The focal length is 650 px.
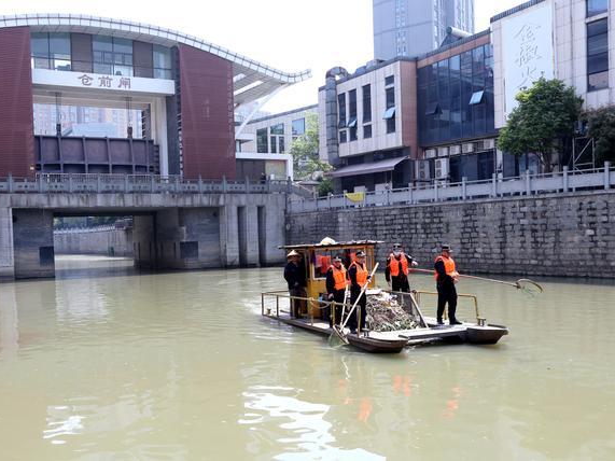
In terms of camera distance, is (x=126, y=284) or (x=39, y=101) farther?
(x=39, y=101)

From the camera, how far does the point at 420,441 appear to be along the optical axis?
25.7ft

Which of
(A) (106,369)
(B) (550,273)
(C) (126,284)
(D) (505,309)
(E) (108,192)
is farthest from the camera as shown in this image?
(E) (108,192)

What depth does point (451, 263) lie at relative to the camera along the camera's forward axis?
13274mm

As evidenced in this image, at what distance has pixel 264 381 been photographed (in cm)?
1096

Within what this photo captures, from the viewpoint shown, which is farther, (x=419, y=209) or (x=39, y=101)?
(x=39, y=101)

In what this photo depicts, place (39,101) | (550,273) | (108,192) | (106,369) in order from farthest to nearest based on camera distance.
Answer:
(39,101)
(108,192)
(550,273)
(106,369)

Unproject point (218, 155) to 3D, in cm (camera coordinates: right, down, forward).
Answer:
(-613, -513, 4458)

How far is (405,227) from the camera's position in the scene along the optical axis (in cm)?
3426

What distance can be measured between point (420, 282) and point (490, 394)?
1877cm

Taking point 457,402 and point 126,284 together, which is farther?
point 126,284

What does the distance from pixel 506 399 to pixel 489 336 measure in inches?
140

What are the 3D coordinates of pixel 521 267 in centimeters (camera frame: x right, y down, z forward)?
(910, 158, 2787)

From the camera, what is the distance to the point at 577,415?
28.1 feet

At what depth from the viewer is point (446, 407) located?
9115mm

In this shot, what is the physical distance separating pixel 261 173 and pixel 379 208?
47.7 feet

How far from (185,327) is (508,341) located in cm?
812

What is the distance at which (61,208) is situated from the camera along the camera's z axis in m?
38.4

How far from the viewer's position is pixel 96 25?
40858 mm

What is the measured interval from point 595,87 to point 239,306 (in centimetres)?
2278

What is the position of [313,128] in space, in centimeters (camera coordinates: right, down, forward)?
(70, -1104, 7077)

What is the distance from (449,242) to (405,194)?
165 inches

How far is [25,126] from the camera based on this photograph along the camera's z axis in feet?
128
